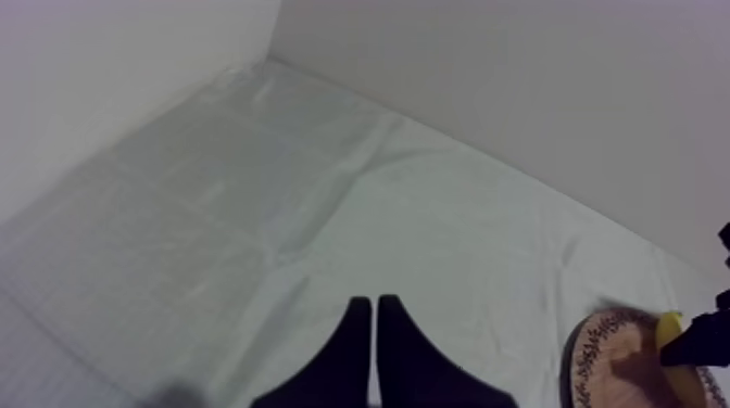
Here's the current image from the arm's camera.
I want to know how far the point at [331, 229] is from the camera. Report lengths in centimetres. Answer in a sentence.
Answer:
Its depth is about 42.2 cm.
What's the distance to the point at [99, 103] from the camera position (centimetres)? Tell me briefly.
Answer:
About 37.9 cm from the camera.
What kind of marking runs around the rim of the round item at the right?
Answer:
A dark, leafy-looking pattern
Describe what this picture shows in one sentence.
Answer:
A black two-fingered gripper is over a mostly bare, creased pale surface in a white-walled corner, with a round patterned plate, a yellow object and another black device at the right.
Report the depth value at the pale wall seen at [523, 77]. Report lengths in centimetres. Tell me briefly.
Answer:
Roughly 57.9 cm.
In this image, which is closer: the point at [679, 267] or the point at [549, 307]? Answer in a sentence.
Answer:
That would be the point at [549, 307].
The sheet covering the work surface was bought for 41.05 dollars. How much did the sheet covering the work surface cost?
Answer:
41.05 dollars
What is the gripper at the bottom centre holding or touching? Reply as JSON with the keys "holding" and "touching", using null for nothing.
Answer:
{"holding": null, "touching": null}
